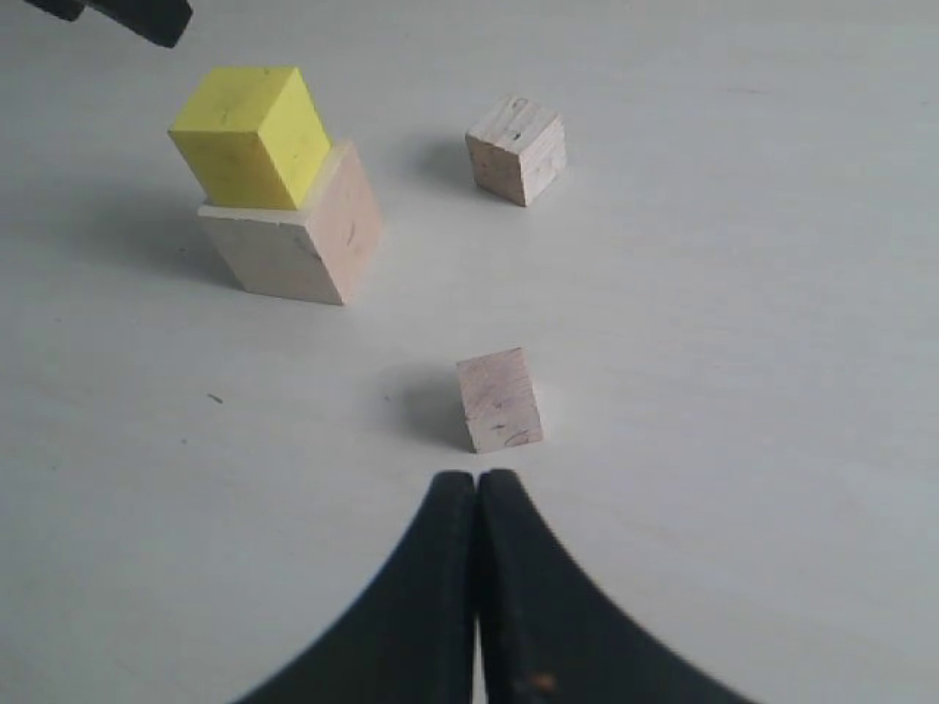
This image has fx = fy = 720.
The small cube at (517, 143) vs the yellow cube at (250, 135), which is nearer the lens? The yellow cube
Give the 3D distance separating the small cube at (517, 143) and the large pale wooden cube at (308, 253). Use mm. 159 mm
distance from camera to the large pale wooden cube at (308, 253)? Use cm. 45.7 cm
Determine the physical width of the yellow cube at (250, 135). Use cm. 9.4 cm
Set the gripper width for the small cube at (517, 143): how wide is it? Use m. 0.077 m
